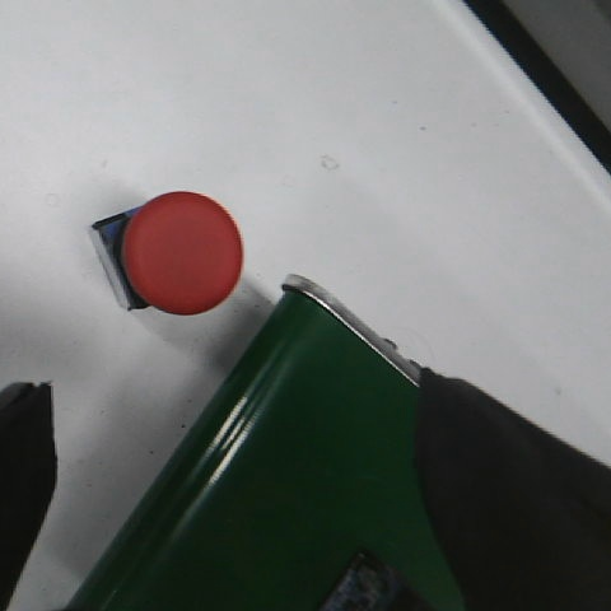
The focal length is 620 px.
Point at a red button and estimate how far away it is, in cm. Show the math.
Position in the image: (181, 251)
Endpoints: (182, 192), (182, 313)
Apparent size = 313 - 192 = 121 px
Real size ~ 3.7 cm
Depth = focal length * real size / apparent size = 620 * 3.7 / 121 = 19.0 cm
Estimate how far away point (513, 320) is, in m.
0.331
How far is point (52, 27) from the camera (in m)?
0.250
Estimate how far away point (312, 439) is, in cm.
21.1
